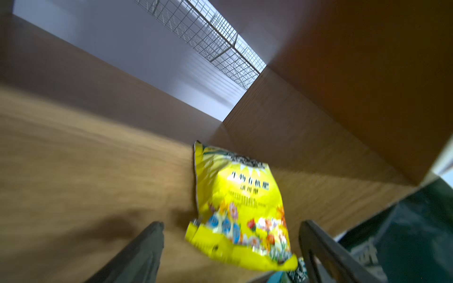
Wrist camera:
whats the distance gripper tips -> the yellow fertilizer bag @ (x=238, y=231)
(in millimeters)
roughly 28 millimeters
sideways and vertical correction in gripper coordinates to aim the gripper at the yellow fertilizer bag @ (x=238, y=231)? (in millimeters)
right 8 millimeters, down 22 millimeters
